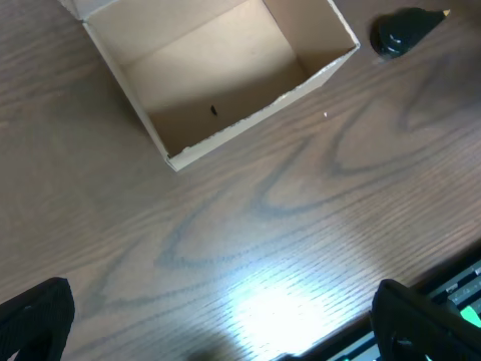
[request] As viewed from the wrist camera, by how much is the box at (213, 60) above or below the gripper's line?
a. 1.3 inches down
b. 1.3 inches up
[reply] b
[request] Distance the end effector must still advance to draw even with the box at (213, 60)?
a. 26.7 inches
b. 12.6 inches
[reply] b
